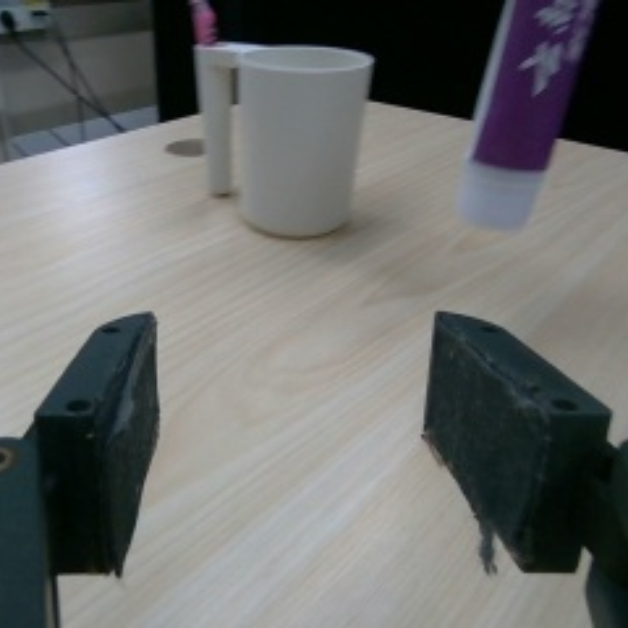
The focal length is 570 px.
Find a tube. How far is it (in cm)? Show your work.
Pixel: (542, 32)
Opposite edges: (479, 95), (562, 120)
Apparent span = sqrt((562 - 479)**2 + (120 - 95)**2) = 87 px
Physical span ~ 2.9 cm
Depth = focal length * physical span / apparent span = 570 * 2.9 / 87 = 19.0 cm
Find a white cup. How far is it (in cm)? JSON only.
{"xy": [299, 82], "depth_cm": 29.0}
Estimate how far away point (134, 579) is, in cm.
16.3
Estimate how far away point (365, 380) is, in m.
0.236
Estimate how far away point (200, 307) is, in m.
0.282
